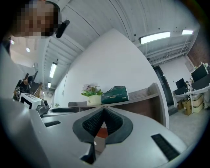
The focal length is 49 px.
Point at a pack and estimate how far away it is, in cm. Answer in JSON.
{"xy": [115, 94], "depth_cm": 27.1}
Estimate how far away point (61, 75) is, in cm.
226.6
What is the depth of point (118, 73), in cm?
43.6
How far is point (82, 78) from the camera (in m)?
0.75
